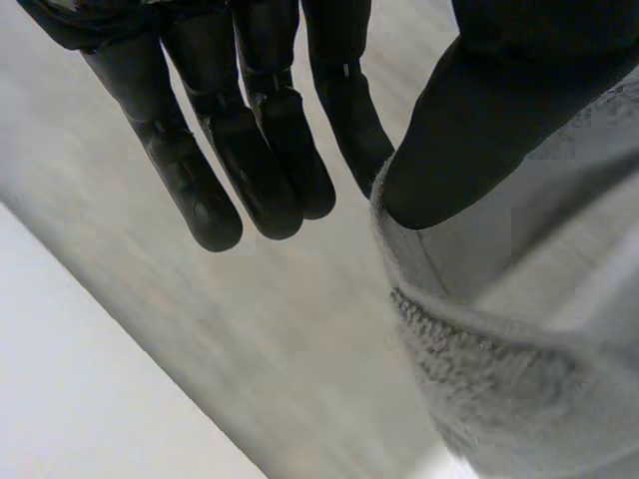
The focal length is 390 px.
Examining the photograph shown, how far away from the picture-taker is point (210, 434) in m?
0.571

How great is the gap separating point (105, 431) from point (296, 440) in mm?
258

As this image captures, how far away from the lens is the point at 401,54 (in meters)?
0.623

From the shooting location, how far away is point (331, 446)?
57.3 cm

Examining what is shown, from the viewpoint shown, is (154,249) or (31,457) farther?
(154,249)

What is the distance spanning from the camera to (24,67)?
694mm

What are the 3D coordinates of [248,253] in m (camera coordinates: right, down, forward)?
(-0.114, 0.018, 0.617)

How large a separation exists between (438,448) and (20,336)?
1.975 ft

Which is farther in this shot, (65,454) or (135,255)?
(135,255)

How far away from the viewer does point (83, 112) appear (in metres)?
0.674

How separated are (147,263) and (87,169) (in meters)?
0.200

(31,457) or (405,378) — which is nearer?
(31,457)

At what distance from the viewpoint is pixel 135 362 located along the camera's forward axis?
594mm

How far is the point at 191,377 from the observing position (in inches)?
23.86

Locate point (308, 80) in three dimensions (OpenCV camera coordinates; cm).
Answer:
(-2.0, -26.5, 63.7)

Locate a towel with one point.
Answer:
(480,338)

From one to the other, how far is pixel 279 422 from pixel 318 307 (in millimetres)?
181

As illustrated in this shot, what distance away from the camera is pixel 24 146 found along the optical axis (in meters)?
0.679
